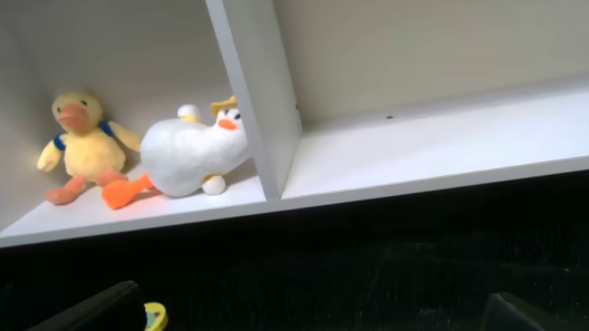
If the image is turned a quarter turn clockwise, does the goose end up lower or higher than the yellow duck?
Answer: lower
After rotating the image a quarter turn to the left, would the yellow duck sit above or below the goose?
Answer: below
